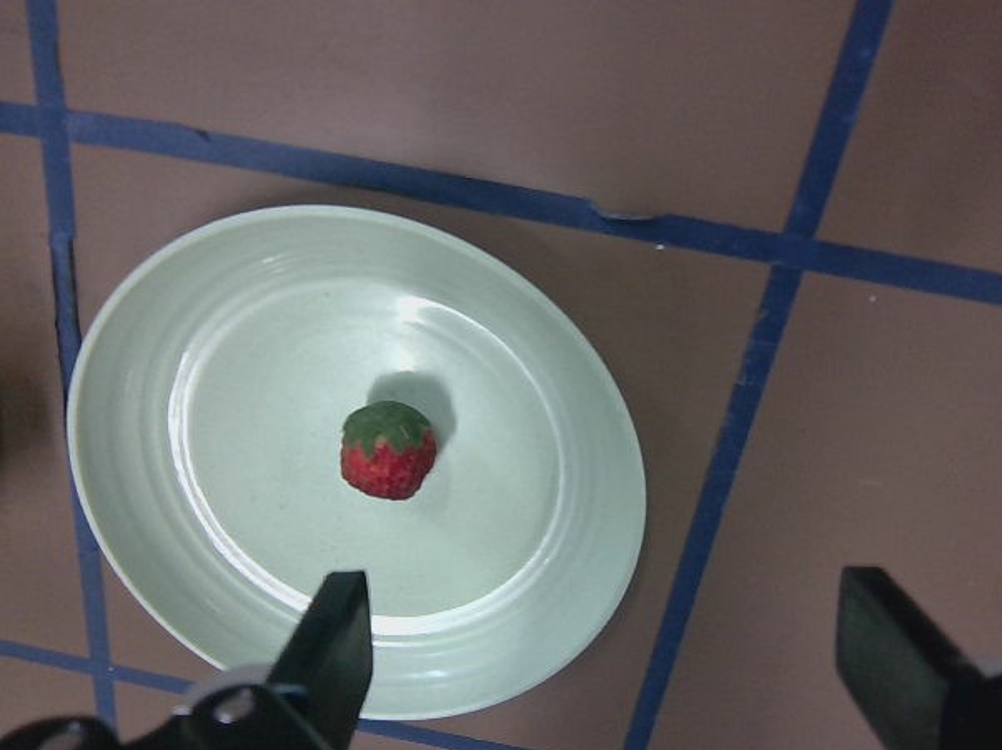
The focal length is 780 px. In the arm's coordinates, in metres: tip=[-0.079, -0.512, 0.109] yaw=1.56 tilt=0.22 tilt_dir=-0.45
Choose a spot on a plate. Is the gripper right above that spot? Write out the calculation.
Plate: at (227, 361)
Going straight down, the gripper lands at: (616, 408)
Gap right in the image ~ -0.133 m
Gap up in the image ~ 0.007 m
Image right, in the arm's axes = (cos(yaw), sin(yaw)) = (cos(1.56), sin(1.56)) = (0.011, 1.000)
Image up, in the arm's axes = (-sin(yaw), cos(yaw)) = (-1.000, 0.011)
Move = gap right * image right + gap up * image up = -0.133 * (0.011, 1.000) + 0.007 * (-1.000, 0.011) = (-0.008, -0.133) m
Target = tip + move = (-0.079, -0.512) + (-0.008, -0.133) = (-0.087, -0.645) m
Distance to move = sqrt((-0.008)**2 + (-0.133)**2) = 0.133 m
Lined up (within 0.02 m)? 0.133 >= 0.02, so no
